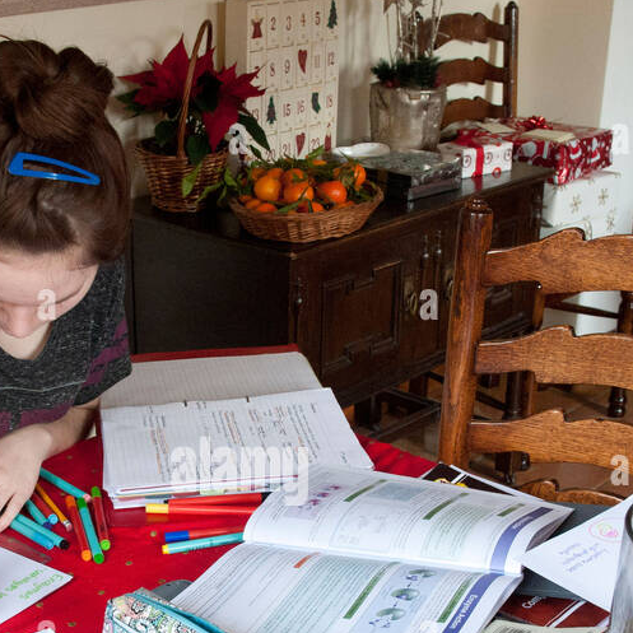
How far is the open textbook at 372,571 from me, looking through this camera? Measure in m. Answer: 1.58 m
